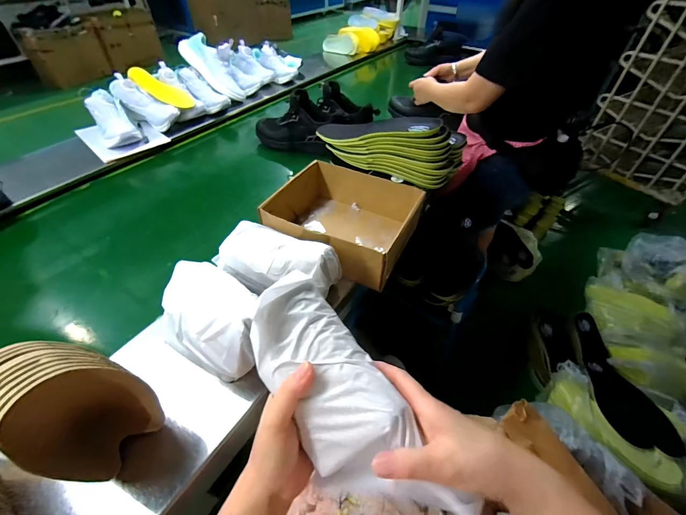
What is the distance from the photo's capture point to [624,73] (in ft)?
5.011

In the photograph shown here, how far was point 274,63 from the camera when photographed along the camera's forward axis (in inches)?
50.03

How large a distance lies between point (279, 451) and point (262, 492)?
3.5cm

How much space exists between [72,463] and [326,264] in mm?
383

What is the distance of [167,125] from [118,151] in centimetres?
15.6

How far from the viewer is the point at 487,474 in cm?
23.3

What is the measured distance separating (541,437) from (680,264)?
114.7cm

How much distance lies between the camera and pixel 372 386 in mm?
276

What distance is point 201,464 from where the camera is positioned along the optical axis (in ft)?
1.299

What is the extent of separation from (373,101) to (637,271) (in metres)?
1.387

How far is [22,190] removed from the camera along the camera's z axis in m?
0.838

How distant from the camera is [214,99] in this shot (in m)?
1.047

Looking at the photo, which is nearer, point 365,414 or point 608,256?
point 365,414

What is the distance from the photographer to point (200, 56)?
1.054 metres

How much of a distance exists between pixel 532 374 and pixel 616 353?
1.064 ft

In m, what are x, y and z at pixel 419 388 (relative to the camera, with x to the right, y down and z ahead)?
(0.070, 0.120, 0.288)

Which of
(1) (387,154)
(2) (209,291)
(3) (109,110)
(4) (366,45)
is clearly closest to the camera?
(2) (209,291)

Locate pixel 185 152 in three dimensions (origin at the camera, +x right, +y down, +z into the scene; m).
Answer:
(-0.522, -0.345, 1.045)

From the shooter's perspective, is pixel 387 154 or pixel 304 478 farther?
pixel 387 154

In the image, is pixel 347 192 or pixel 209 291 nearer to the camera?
pixel 209 291

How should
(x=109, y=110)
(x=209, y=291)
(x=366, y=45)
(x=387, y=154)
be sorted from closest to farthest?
(x=209, y=291) → (x=387, y=154) → (x=109, y=110) → (x=366, y=45)

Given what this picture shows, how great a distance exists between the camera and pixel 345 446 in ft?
0.893

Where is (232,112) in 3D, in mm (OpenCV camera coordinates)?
(-399, -526, 1145)
